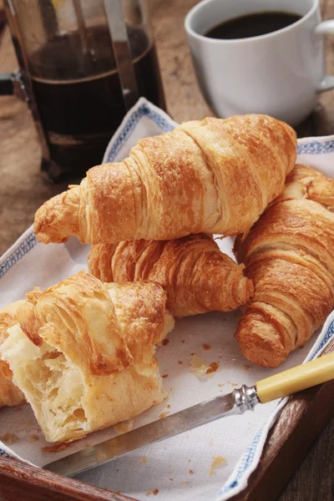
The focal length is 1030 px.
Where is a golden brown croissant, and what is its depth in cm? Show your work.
Location: (177, 184)
Opposite edges: (34, 230), (295, 147)
Apparent size = √((295 − 34)² + (230 − 147)²) = 274 px
True size ≈ 14.1 cm
Distance = focal length × true size / apparent size = 1030 × 14.1 / 274 = 53.0 cm
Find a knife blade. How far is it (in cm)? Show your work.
Location: (157, 432)
Opposite edges: (45, 468), (255, 393)
Apparent size = √((255 − 45)² + (468 − 393)²) = 223 px
True size ≈ 10.5 cm
Distance = focal length × true size / apparent size = 1030 × 10.5 / 223 = 48.5 cm
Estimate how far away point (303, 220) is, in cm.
54.2
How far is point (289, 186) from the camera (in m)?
0.57
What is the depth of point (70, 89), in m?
0.65
